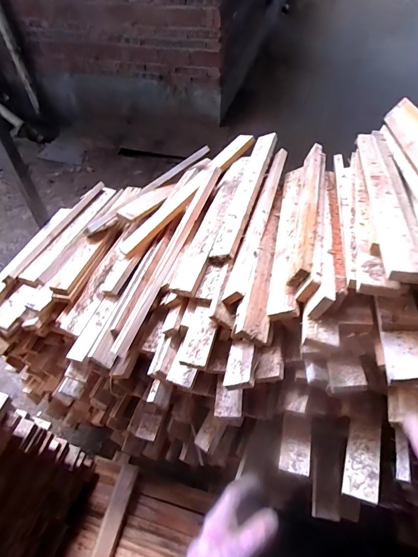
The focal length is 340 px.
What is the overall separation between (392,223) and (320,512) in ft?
1.929

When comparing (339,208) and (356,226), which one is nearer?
(356,226)

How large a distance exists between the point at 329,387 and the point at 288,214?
1.274ft

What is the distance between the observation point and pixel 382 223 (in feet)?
1.747

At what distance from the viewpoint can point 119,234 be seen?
1045 mm

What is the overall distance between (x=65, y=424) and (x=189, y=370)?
0.774 meters

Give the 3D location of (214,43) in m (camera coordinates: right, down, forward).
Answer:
(0.035, -1.625, 2.367)

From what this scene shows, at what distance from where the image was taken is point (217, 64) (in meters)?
2.512

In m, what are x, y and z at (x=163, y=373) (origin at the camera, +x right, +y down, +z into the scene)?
(-0.091, 0.190, 0.685)

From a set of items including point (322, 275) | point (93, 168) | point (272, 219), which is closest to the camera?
point (322, 275)

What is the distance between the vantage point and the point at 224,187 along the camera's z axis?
2.910 ft

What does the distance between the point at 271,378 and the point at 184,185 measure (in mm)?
658

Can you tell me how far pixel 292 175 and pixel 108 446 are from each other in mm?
1189

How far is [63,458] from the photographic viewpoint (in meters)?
0.878

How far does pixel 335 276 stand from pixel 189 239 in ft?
1.201

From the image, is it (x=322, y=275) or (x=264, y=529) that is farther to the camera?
(x=322, y=275)

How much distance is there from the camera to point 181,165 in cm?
113.8

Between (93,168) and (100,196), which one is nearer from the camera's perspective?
(100,196)

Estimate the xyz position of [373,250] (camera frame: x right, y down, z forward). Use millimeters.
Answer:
(250, -43, 520)

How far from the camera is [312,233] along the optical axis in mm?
636

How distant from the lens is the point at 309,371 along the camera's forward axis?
23.23 inches

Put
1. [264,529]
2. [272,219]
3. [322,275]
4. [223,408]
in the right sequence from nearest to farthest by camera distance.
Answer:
[264,529] < [322,275] < [223,408] < [272,219]

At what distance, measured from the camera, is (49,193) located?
2.280 m
